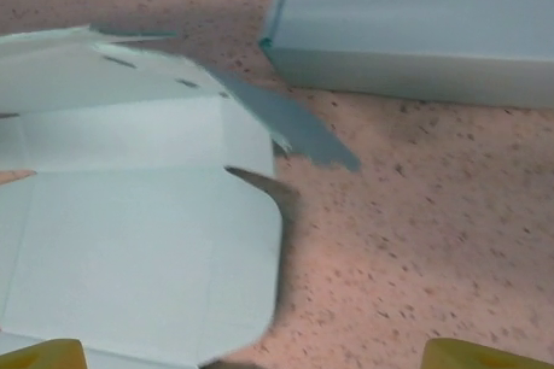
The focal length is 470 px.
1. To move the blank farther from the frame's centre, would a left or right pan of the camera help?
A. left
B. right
B
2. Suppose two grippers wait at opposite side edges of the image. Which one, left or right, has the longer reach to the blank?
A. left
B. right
B
